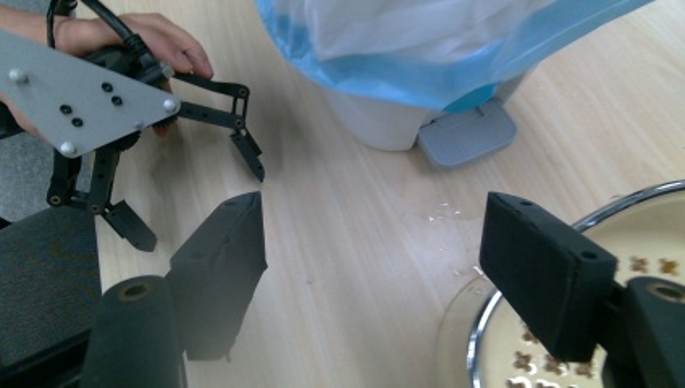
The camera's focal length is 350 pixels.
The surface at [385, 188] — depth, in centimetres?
27.6
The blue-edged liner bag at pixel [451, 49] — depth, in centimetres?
11.8
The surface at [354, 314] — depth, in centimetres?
24.5
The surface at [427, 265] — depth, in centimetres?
25.3
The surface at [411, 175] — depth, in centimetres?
27.8
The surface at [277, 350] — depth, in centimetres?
24.0
